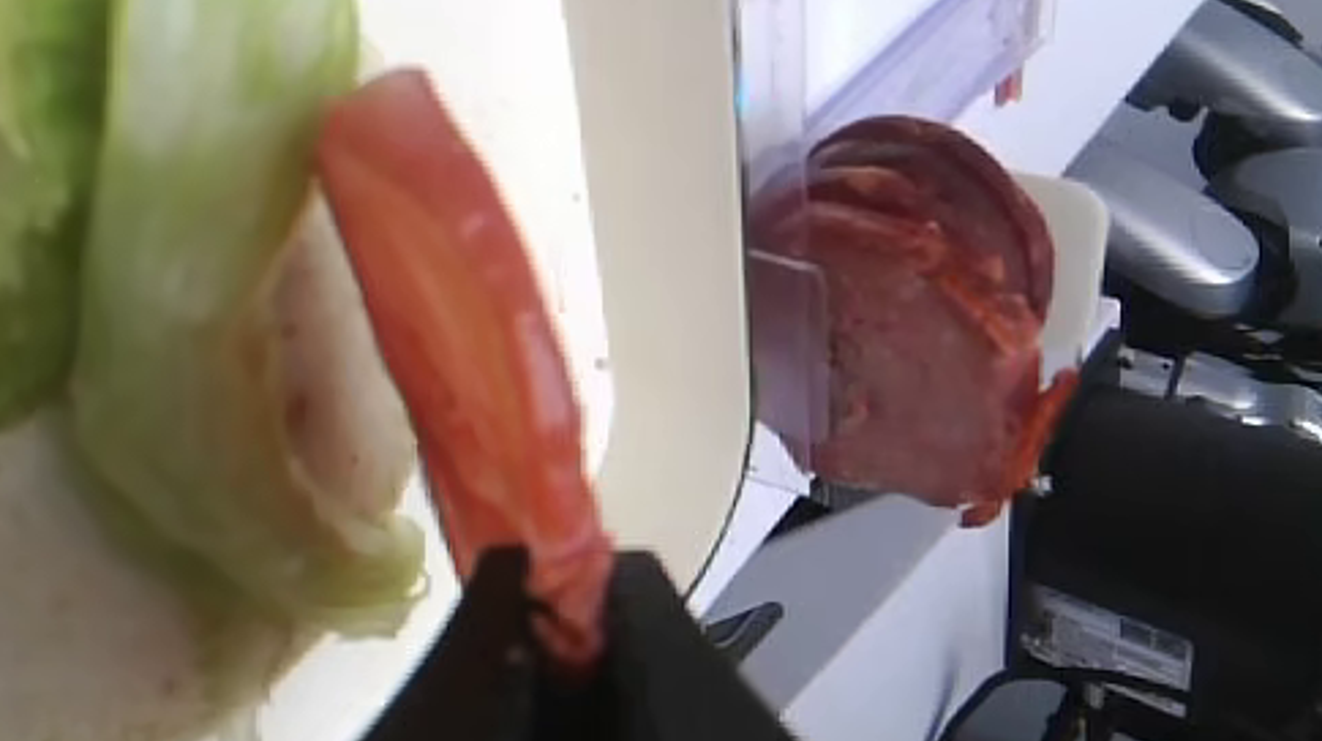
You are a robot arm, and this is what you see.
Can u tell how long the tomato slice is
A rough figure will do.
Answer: 5 cm
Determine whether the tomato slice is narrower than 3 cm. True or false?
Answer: true
